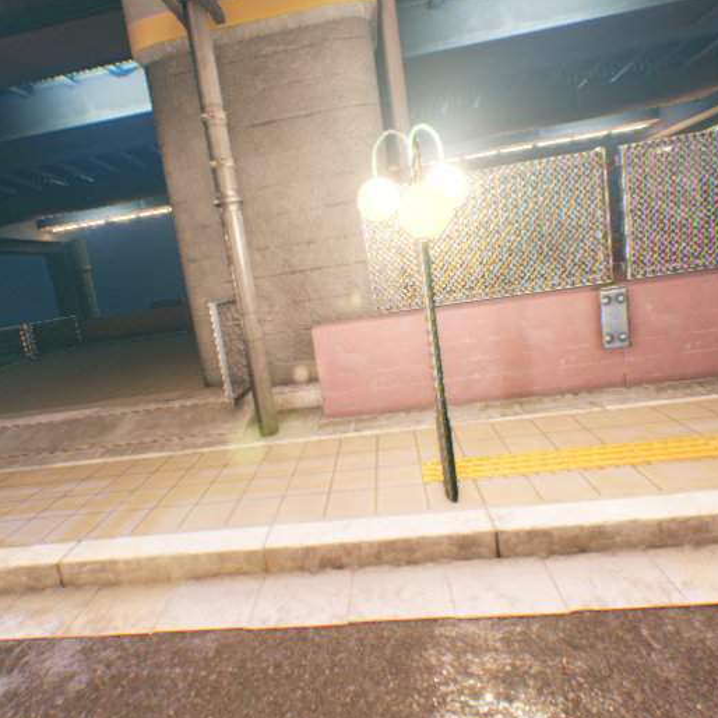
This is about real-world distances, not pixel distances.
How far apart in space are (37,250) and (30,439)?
3679 centimetres

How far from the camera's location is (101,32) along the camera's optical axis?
380 inches

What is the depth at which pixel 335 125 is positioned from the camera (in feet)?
18.2

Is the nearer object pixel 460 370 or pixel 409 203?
pixel 409 203

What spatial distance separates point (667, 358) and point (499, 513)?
2879mm

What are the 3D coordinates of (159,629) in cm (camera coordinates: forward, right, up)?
(250, -110, -148)

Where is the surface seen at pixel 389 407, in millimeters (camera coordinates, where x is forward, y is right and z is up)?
(4762, 299, -486)

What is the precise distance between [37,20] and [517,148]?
2864 cm

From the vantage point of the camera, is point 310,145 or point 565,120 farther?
point 565,120

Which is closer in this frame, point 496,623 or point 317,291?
point 496,623

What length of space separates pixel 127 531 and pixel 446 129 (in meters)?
26.3

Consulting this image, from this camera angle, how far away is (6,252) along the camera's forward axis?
101 ft

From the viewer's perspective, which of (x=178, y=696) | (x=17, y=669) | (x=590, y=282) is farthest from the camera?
(x=590, y=282)

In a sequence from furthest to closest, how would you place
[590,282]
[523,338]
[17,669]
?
[523,338], [590,282], [17,669]

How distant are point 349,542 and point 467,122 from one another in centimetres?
2649

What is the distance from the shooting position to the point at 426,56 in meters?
13.9

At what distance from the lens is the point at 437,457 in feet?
12.0

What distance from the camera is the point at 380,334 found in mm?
4596

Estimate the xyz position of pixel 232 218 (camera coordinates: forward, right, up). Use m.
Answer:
(4.12, -1.22, 1.35)

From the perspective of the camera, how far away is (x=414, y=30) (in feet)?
44.7

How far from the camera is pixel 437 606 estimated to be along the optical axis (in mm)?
2437

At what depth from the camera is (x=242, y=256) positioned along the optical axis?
4212 mm

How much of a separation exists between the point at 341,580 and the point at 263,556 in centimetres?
50
